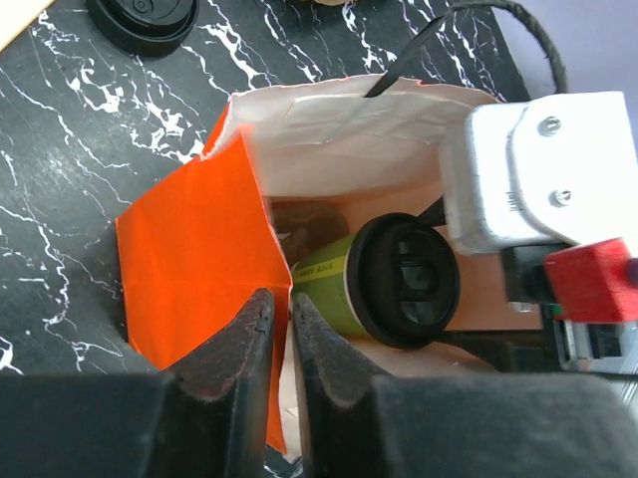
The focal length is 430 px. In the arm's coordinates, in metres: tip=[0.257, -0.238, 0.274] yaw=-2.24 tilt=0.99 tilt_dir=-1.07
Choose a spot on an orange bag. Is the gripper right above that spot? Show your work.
Orange bag: at (311, 141)
Going straight down, the gripper lands at: (280, 294)
Offset right in the picture: about 0.063 m
Offset up in the picture: about 0.077 m
Picture right, in the arm's axes = (cos(yaw), sin(yaw)) = (cos(-2.24), sin(-2.24)) = (-0.620, -0.784)
Picture up, in the arm's axes = (-sin(yaw), cos(yaw)) = (0.784, -0.620)
Move = offset right * picture right + offset up * picture up = 0.063 * (-0.620, -0.784) + 0.077 * (0.784, -0.620) = (0.021, -0.097) m
Target = tip + move = (0.257, -0.238) + (0.021, -0.097) = (0.278, -0.335) m
Length of the move = sqrt(0.021^2 + (-0.097)^2) = 0.099 m
Lined up (within 0.02 m)? 0.099 >= 0.02, so no
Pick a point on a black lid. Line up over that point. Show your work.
Black lid: at (147, 25)
Going straight down, the gripper lands at: (280, 294)
Offset right in the picture: about 0.002 m
Offset up in the picture: about 0.192 m
Picture right, in the arm's axes = (cos(yaw), sin(yaw)) = (cos(-2.24), sin(-2.24)) = (-0.620, -0.784)
Picture up, in the arm's axes = (-sin(yaw), cos(yaw)) = (0.784, -0.620)
Move = offset right * picture right + offset up * picture up = 0.002 * (-0.620, -0.784) + 0.192 * (0.784, -0.620) = (0.149, -0.121) m
Target = tip + move = (0.257, -0.238) + (0.149, -0.121) = (0.406, -0.359) m
Length of the move = sqrt(0.149^2 + (-0.121)^2) = 0.192 m
Lined up to begin with (within 0.02 m)? 0.192 >= 0.02, so no
